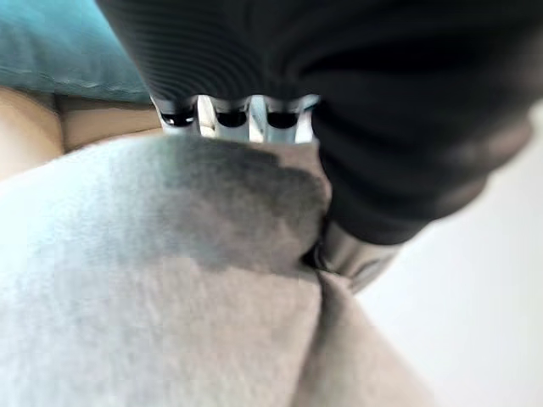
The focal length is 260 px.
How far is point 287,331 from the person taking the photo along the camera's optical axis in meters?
0.094

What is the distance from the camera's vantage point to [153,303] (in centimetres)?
8.8

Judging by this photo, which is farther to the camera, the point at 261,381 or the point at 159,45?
the point at 261,381

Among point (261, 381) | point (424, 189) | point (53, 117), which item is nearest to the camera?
point (424, 189)

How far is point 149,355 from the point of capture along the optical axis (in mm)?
82

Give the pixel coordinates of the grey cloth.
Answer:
(145, 281)

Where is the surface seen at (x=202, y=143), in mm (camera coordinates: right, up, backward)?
(-32, 32, -112)

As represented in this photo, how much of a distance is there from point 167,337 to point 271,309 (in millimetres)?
35

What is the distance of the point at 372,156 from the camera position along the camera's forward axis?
0.200ft

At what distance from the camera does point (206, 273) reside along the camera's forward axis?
0.311 ft

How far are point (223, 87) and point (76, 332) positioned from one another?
88 millimetres

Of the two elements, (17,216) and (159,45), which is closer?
(159,45)

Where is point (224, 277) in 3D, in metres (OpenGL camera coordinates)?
(-0.019, -0.021, -0.095)

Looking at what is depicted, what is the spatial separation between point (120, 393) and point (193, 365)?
0.79 inches

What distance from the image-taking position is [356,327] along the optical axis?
0.093 metres

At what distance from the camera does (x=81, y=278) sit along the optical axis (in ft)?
0.293

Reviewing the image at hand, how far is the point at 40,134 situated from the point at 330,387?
580mm

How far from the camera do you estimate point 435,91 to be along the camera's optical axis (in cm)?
4.7
